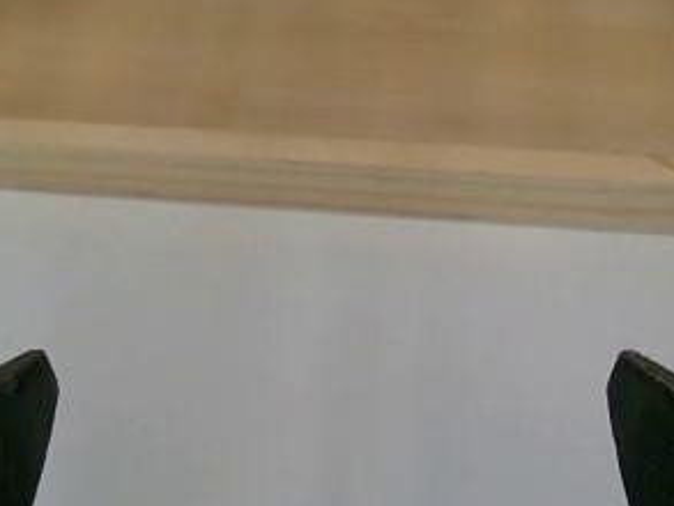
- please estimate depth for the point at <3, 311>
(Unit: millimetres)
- Around 473 mm.
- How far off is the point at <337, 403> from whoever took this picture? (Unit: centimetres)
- Roughly 44.4 cm.
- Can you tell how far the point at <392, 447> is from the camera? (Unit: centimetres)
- It's roughly 43.3 cm from the lens.
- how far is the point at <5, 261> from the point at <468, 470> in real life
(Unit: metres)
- Around 0.266 m.
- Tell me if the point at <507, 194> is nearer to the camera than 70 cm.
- Yes.
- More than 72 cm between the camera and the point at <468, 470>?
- No.
